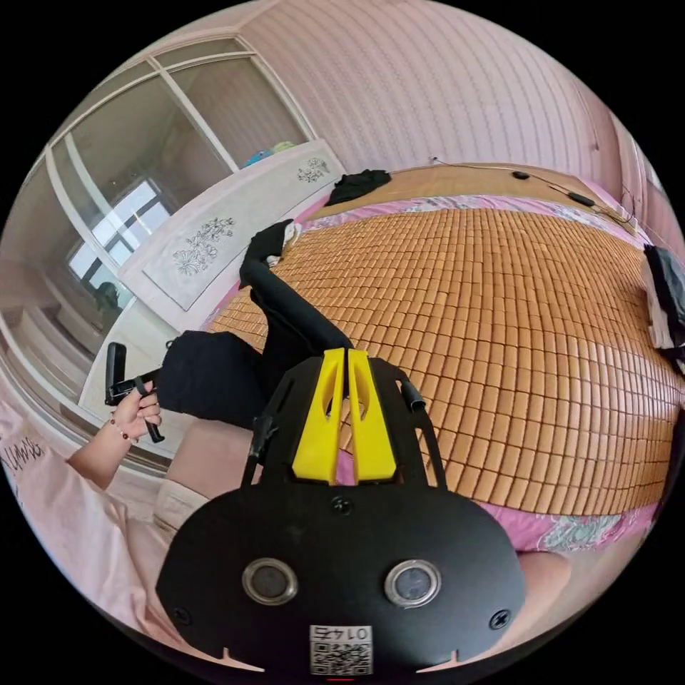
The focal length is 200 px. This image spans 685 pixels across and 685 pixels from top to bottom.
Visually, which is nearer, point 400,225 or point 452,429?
point 452,429

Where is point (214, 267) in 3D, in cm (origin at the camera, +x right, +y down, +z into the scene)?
(-74.4, -46.7, 95.1)

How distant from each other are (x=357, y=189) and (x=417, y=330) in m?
1.30

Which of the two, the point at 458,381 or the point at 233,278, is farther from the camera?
the point at 233,278

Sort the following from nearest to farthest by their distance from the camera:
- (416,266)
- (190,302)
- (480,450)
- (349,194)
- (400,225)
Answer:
1. (480,450)
2. (416,266)
3. (400,225)
4. (190,302)
5. (349,194)

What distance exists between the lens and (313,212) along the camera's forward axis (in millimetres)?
1249

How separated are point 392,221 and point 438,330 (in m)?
0.58

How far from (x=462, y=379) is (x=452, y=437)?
0.09 meters

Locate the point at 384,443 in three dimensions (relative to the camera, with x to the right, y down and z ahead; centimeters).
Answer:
(1.4, 3.3, 6.6)

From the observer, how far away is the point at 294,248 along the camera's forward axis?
939mm

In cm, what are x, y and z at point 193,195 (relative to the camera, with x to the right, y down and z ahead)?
(-86.1, -87.8, 73.9)

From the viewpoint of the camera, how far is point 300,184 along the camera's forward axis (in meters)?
1.17

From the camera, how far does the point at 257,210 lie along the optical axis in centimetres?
102.2

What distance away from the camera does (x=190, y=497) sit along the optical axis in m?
0.22

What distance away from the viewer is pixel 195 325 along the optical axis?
3.159 ft

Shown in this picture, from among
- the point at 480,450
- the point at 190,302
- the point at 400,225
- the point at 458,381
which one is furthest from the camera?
the point at 190,302

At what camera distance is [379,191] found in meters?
1.03

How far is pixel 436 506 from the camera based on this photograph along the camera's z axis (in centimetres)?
4.2

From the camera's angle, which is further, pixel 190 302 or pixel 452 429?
pixel 190 302

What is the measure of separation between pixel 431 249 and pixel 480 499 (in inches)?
23.00

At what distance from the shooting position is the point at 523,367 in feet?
0.81

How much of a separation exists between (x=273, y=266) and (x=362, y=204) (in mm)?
625

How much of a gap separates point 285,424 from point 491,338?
36.8 cm
